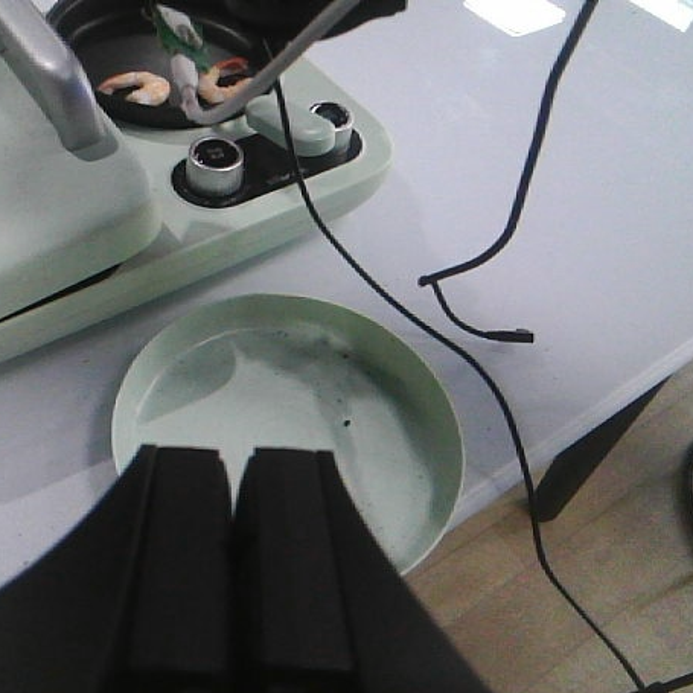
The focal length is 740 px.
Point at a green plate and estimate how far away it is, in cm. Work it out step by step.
Pixel: (255, 372)
Endpoints: (139, 356), (462, 471)
Apparent size = sqrt((462 - 139)**2 + (471 - 356)**2) = 343 px
True size ~ 18.3 cm
Depth = focal length * true size / apparent size = 740 * 18.3 / 343 = 39.5 cm
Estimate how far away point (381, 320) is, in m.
0.47
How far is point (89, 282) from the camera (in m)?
0.39
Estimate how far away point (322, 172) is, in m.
0.46
